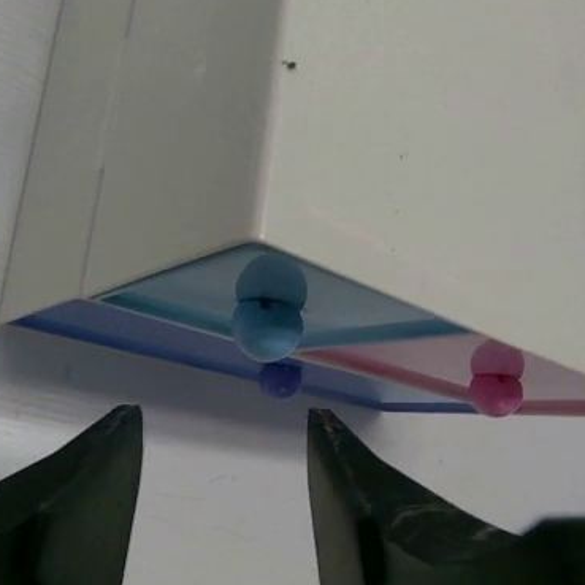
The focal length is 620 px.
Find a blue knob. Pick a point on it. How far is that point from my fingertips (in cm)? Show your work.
Where the fingertips would meet: pixel (222, 421), depth ≈ 14.9 cm
Blue knob: pixel (279, 378), depth ≈ 26.9 cm
Forward = object depth − fingertip depth = 26.9 − 14.9 = 12.0 cm
Right of the fingertips ≈ 2.0 cm
Down from the fingertips ≈ -0.5 cm
Total distance = √(forward² + right² + down²) = √(12.0² + 2.0² + (-0.5)²) = 12.2 cm
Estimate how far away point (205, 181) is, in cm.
13.0
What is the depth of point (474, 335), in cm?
16.1
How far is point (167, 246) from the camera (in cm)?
13.7
